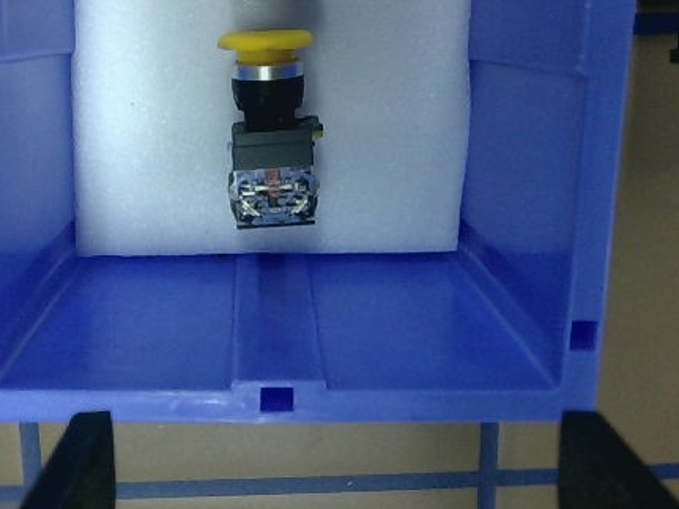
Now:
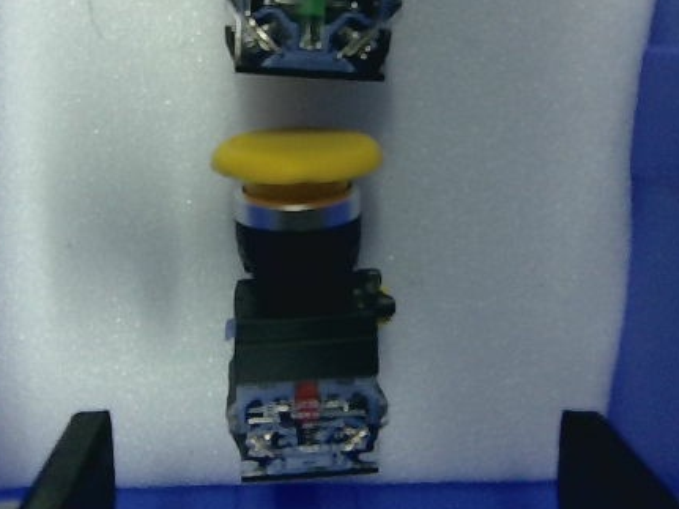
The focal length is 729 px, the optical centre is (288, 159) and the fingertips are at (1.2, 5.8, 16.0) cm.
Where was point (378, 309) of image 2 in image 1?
[313, 128]
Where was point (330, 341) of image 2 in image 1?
[286, 145]
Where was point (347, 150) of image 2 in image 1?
[294, 34]
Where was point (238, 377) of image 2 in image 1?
[235, 167]
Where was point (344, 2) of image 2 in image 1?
out of view
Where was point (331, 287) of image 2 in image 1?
[287, 117]
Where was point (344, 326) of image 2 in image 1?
[294, 136]
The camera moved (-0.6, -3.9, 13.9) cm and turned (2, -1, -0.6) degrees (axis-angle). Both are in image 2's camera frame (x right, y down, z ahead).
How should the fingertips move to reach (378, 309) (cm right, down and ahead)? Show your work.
Same point in image 1: (313, 128)
Lens distortion: small
Corrected for the turn = (313, 128) rotated by (-2, 1, 0.6) degrees = (326, 154)
Shift in y = 154 - 309 = -155 px
Pixels from centre = 154 - 159 = -5 px
Depth = (focal length × move down - pixels from centre × move ahead) / shift = (729 × (-3.9) - (-5) × 13.9) / (-155) = (-2843.1 - (-69.5)) / (-155) = -2773.6 / (-155) = 17.9 cm
Right of the camera = (x - centre x) × depth / focal length = (378 - 288) × 17.9 / 729 = 2.2 cm
Down from the camera = (y - centre y) × depth / focal length = (309 - 159) × 17.9 / 729 = 3.7 cm
Offset = (right, down, depth) - fingertips = (2.2, 3.7, 17.9) - (1.2, 5.8, 16.0) = (1.0, -2.1, 1.9) cm
Between the fingers? no
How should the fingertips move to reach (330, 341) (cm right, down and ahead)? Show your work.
Same point in image 1: (286, 145)
Lens distortion: small
Corrected for the turn = (286, 145) rotated by (-2, 1, 0.6) degrees = (299, 170)
Shift in y = 170 - 341 = -171 px
Pixels from centre = 170 - 159 = 11 px
Depth = (focal length × move down - pixels from centre × move ahead) / shift = (729 × (-3.9) - 11 × 13.9) / (-171) = (-2843.1 - 152.9) / (-171) = -2996 / (-171) = 17.5 cm
Right of the camera = (x - centre x) × depth / focal length = (330 - 288) × 17.5 / 729 = 1.0 cm
Down from the camera = (y - centre y) × depth / focal length = (341 - 159) × 17.5 / 729 = 4.4 cm
Offset = (right, down, depth) - fingertips = (1.0, 4.4, 17.5) - (1.2, 5.8, 16.0) = (-0.2, -1.4, 1.5) cm
Between the fingers? no
